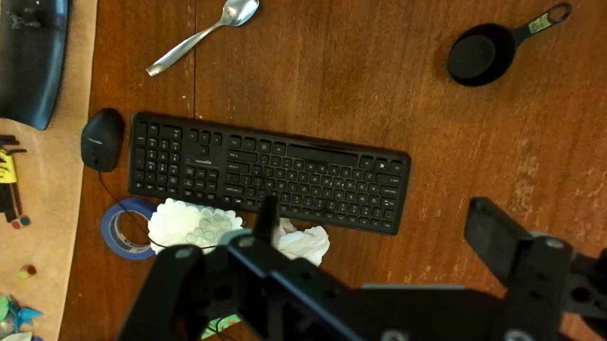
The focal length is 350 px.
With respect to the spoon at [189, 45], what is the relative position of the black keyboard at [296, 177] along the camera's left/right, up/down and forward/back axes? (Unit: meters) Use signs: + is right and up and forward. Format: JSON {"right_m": 0.161, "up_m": -0.202, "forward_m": 0.035}
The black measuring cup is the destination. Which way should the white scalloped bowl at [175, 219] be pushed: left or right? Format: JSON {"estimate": "right"}
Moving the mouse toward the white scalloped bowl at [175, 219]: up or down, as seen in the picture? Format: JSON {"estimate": "down"}
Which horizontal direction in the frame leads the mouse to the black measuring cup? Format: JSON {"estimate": "right"}
